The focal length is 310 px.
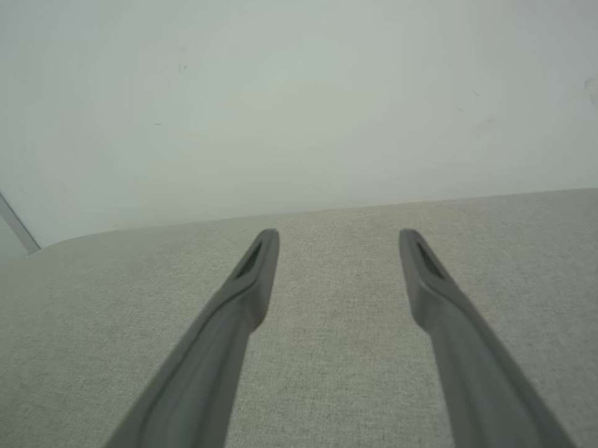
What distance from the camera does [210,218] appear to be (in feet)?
2.494

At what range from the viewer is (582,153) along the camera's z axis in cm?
46.8

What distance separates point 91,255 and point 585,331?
2.129 feet

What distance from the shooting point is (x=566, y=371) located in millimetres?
177

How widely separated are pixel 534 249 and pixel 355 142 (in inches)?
14.59

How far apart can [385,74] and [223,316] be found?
21.13 inches

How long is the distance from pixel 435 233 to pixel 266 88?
1.352ft

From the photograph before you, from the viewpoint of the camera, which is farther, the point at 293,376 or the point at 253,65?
the point at 253,65

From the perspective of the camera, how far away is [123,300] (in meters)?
0.377

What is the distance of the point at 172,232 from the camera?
551 millimetres

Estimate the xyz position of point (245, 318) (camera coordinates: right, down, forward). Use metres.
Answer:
(-0.013, 0.024, 0.080)

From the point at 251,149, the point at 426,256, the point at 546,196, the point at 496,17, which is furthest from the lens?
the point at 251,149

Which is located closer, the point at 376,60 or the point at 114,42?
the point at 376,60

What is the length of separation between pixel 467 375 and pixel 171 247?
0.479 m

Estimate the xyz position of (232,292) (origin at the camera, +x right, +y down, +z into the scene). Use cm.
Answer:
(-1.7, 1.8, 8.2)

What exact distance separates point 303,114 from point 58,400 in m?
0.515

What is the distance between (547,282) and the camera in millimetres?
240

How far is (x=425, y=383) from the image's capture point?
0.646 ft

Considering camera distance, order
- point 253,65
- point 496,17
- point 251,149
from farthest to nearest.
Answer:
1. point 251,149
2. point 253,65
3. point 496,17

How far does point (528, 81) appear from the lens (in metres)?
0.445

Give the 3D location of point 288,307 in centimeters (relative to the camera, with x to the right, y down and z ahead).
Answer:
(-1.0, 8.0, 29.5)

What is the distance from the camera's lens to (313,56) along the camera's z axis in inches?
20.53
